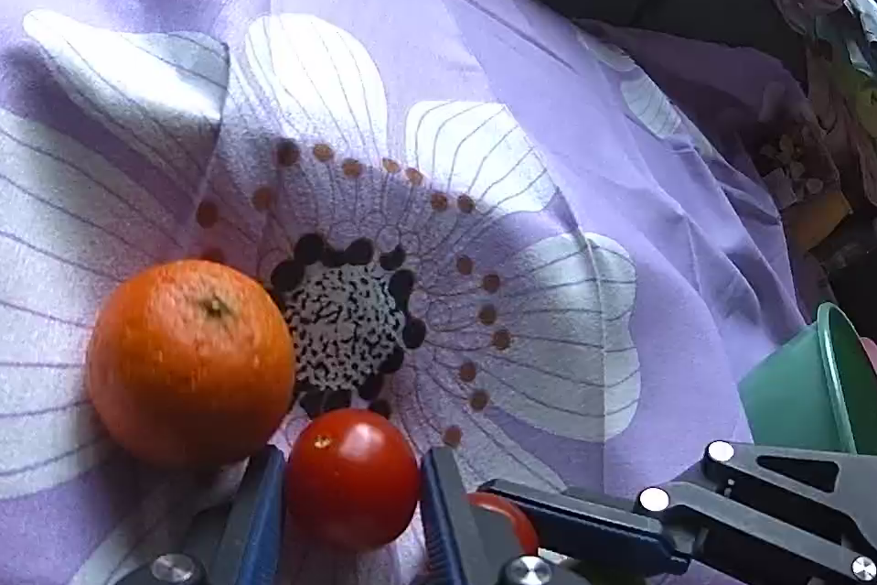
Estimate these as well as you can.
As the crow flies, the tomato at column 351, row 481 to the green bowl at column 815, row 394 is 20.6 centimetres.
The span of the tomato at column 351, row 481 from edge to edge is 2.7 centimetres.
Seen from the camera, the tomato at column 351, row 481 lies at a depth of 10.6 centimetres.
